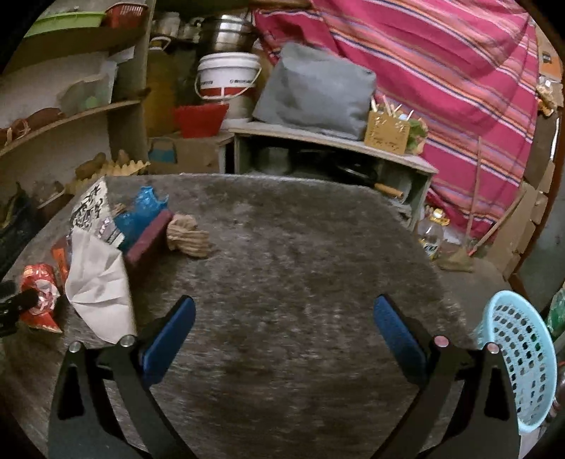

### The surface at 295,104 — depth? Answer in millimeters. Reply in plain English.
Along the camera's viewing axis, the surface at 295,104 is 734 millimetres out.

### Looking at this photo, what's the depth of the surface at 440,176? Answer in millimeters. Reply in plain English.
The surface at 440,176 is at a depth of 959 millimetres.

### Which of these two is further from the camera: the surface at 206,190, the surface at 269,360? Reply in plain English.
Between the surface at 206,190 and the surface at 269,360, the one lying at greater depth is the surface at 206,190.

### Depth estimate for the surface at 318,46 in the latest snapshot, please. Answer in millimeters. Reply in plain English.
The distance from the camera to the surface at 318,46 in the latest snapshot comes out to 727 millimetres.

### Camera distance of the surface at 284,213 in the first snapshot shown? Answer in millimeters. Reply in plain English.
The surface at 284,213 in the first snapshot shown lies at roughly 338 millimetres from the camera.

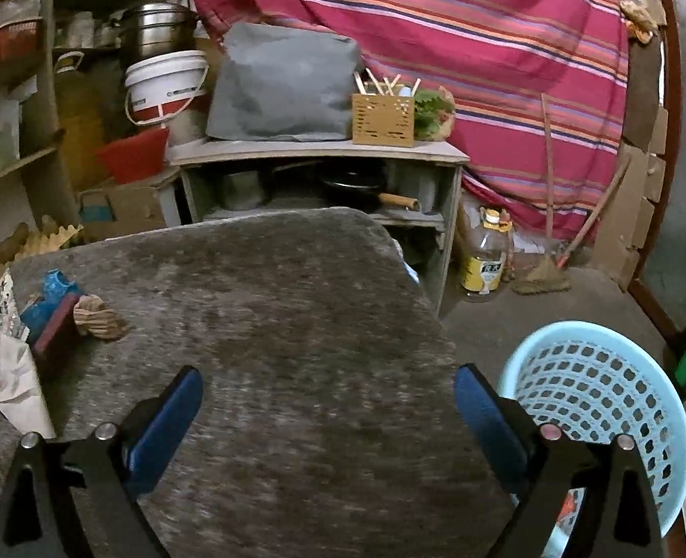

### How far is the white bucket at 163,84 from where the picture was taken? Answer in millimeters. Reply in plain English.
From the lens, the white bucket at 163,84 is about 714 millimetres away.

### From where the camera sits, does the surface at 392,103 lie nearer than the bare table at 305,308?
Nope

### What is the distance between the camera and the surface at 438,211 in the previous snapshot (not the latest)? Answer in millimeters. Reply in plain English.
The distance from the camera to the surface at 438,211 in the previous snapshot (not the latest) comes out to 885 millimetres.

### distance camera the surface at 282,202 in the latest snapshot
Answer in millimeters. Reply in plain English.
The surface at 282,202 in the latest snapshot lies at roughly 928 millimetres from the camera.

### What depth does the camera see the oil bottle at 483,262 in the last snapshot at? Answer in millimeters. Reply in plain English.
The distance from the camera to the oil bottle at 483,262 in the last snapshot is 1000 millimetres.

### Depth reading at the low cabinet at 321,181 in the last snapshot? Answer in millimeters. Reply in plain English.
The z-distance from the camera to the low cabinet at 321,181 in the last snapshot is 807 millimetres.

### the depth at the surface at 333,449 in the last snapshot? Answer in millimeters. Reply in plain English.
The camera sees the surface at 333,449 in the last snapshot at a depth of 182 millimetres.

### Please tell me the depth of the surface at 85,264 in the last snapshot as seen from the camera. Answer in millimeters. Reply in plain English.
Relative to the camera, the surface at 85,264 in the last snapshot sits at a depth of 362 millimetres.

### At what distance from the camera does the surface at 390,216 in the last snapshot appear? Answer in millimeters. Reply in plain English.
By my estimate, the surface at 390,216 in the last snapshot is 829 millimetres from the camera.

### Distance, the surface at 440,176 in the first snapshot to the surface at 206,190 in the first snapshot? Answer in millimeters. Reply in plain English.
The actual distance between the surface at 440,176 in the first snapshot and the surface at 206,190 in the first snapshot is close to 1200 millimetres.

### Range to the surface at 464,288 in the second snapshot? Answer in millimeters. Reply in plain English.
The distance between the lens and the surface at 464,288 in the second snapshot is 1088 millimetres.

